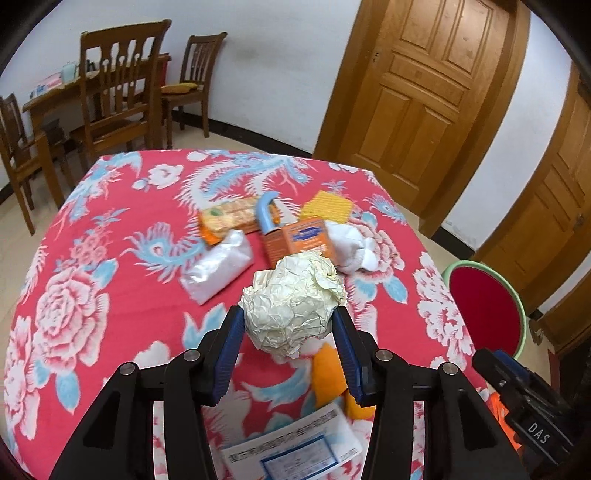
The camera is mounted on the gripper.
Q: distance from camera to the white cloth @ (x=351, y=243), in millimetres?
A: 202 millimetres
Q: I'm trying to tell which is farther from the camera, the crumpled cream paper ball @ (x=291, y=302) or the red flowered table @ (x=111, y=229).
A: The red flowered table
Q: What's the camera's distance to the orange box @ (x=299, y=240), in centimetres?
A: 18.8 centimetres
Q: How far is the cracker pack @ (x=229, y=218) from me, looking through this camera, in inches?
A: 9.3 inches
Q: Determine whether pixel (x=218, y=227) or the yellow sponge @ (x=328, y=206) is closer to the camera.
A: Pixel (x=218, y=227)
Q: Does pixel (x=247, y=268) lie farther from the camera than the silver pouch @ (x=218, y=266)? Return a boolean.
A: True
